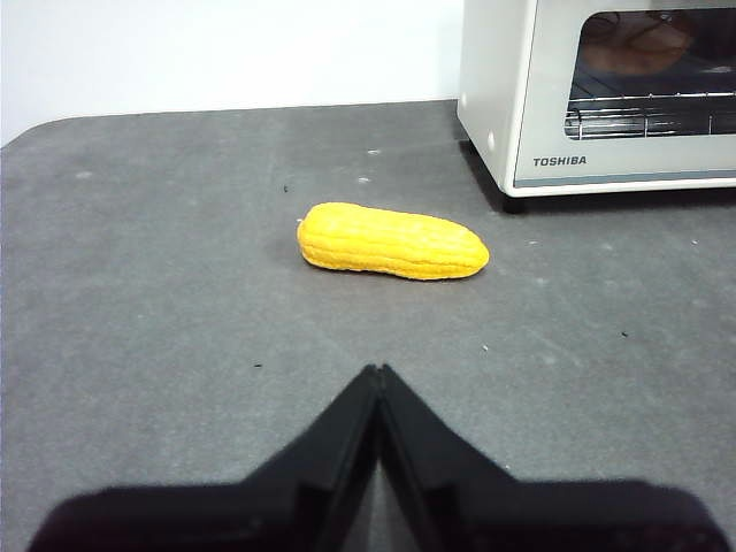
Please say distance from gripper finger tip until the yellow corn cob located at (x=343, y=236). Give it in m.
0.24 metres.
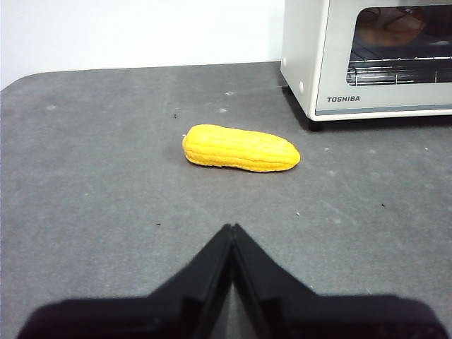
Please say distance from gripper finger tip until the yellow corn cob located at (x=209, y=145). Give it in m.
0.24 metres.
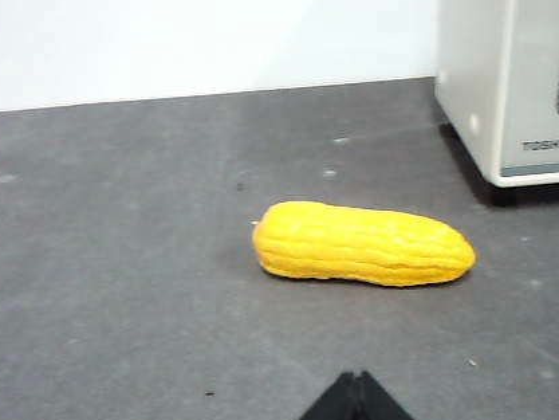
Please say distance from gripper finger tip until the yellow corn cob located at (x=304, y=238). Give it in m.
0.24 metres.
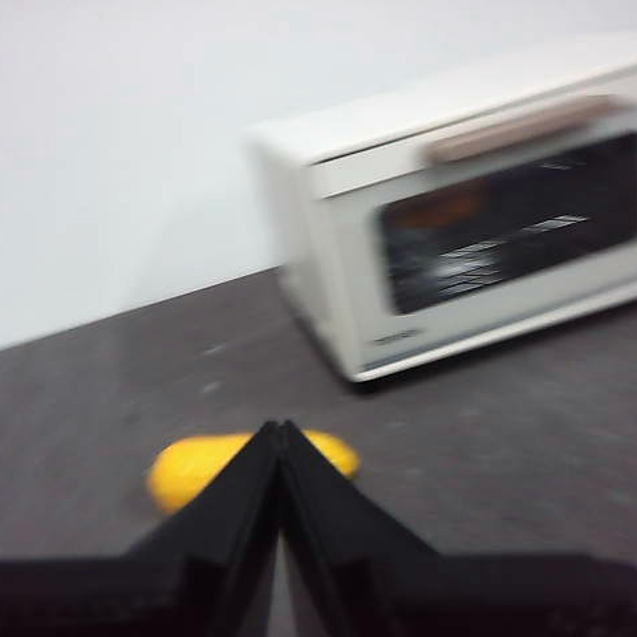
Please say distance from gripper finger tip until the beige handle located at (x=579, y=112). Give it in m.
0.37 metres.
